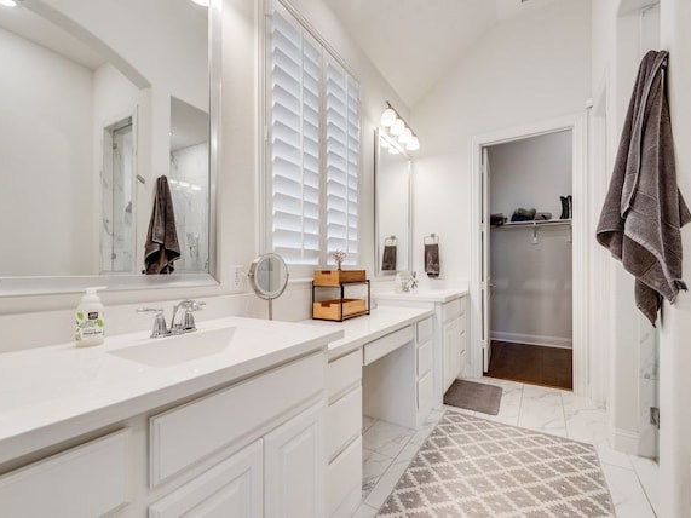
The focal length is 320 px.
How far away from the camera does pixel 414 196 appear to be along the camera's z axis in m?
3.35

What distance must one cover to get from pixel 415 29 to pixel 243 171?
2.11 meters

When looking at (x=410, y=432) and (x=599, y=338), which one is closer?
(x=410, y=432)

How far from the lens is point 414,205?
334 centimetres

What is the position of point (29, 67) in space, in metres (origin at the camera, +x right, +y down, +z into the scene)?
(-0.86, -0.53, 0.92)

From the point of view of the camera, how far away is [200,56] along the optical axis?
135 centimetres

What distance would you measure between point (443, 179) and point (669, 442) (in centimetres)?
259

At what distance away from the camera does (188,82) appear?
1314 mm

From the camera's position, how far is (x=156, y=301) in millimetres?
1173

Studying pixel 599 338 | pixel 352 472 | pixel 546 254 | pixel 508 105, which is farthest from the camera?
pixel 546 254

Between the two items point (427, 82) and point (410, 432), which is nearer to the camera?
point (410, 432)

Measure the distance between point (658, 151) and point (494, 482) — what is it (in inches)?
63.5

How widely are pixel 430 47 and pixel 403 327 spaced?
2520 mm

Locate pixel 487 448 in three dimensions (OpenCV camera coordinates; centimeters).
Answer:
(84, 112, 186)

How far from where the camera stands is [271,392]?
88 centimetres

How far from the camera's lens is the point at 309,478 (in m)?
1.01

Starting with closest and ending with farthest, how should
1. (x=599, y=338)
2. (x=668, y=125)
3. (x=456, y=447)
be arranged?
(x=668, y=125), (x=456, y=447), (x=599, y=338)

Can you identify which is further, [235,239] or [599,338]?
[599,338]

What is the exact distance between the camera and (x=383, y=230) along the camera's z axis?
2748 mm

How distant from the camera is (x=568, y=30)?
2643 millimetres

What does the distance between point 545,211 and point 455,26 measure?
2.53 m

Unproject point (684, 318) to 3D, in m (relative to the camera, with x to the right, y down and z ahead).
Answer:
(1.11, 0.20, 0.99)

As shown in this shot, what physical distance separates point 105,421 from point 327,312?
4.29 feet
